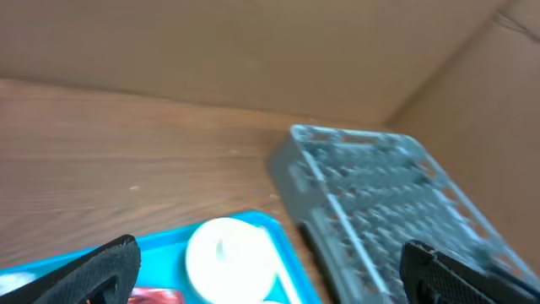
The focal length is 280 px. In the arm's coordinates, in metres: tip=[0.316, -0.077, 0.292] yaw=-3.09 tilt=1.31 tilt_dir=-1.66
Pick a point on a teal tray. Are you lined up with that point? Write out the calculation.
Teal tray: at (162, 273)
Where the gripper would land if lowered straight down: below the image
Offset right in the image ≈ -0.004 m
Offset up in the image ≈ 0.106 m
Image right, in the arm's axes = (cos(yaw), sin(yaw)) = (cos(-3.09), sin(-3.09)) = (-0.999, -0.052)
Image up, in the arm's axes = (-sin(yaw), cos(yaw)) = (0.052, -0.999)
Move = offset right × image right + offset up × image up = -0.004 × (-0.999, -0.052) + 0.106 × (0.052, -0.999) = (0.010, -0.106) m
Goal = tip + move = (0.316, -0.077) + (0.010, -0.106) = (0.326, -0.183) m
Distance to move = √(0.010² + (-0.106)²) = 0.106 m
Lined up (within 0.02 m)? 0.106 ≥ 0.02, so no
